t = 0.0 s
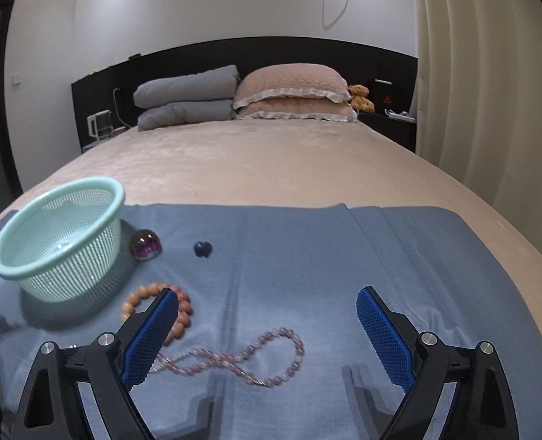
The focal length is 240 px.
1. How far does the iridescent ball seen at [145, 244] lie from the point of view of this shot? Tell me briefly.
Approximately 0.255 meters.
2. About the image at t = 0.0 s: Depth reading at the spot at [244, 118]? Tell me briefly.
That's 1.241 meters.
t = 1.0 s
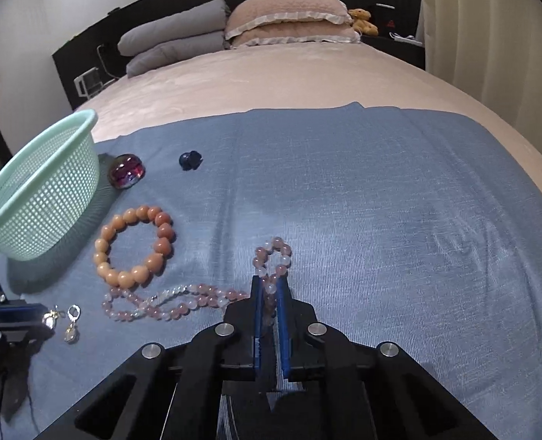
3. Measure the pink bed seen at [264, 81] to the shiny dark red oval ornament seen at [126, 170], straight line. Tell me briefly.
It comes to 0.294 meters.
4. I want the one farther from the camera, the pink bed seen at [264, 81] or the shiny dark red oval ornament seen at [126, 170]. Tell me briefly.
The pink bed, I'd say.
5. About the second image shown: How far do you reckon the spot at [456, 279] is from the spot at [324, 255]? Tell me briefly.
roughly 0.083 meters
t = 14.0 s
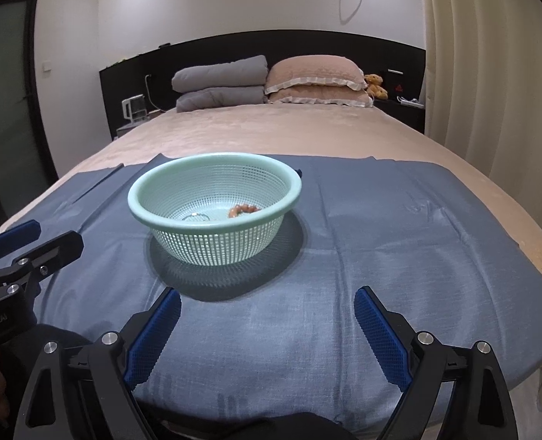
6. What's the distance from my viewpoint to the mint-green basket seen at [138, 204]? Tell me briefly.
The depth is 0.218 meters.
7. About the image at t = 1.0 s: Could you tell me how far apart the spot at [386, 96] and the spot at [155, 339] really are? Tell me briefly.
Straight line: 0.398 meters.
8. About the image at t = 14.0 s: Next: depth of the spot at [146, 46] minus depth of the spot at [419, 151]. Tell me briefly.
The spot at [146, 46] sits 0.866 meters further back.
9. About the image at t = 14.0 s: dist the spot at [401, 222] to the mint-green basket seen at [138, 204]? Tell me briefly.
About 0.339 meters.
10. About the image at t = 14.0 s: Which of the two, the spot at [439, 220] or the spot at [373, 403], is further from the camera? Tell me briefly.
The spot at [439, 220] is deeper.
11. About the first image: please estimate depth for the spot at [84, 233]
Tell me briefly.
It's roughly 0.166 meters from the lens.
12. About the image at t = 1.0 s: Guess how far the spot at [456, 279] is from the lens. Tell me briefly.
It's 0.102 meters away.
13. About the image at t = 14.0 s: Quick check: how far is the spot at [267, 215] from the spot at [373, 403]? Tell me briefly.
Best guess: 0.190 meters.
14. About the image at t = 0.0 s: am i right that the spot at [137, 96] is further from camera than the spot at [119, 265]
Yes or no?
yes
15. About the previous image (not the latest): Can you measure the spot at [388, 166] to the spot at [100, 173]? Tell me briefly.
Looks like 0.310 meters.
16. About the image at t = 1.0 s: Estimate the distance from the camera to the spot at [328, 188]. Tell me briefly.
Around 0.164 meters.
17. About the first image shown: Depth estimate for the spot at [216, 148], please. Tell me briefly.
That's 0.656 meters.
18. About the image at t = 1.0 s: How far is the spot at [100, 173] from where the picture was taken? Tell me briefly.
Estimated at 0.231 meters.
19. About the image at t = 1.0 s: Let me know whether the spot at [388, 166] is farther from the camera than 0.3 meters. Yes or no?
no
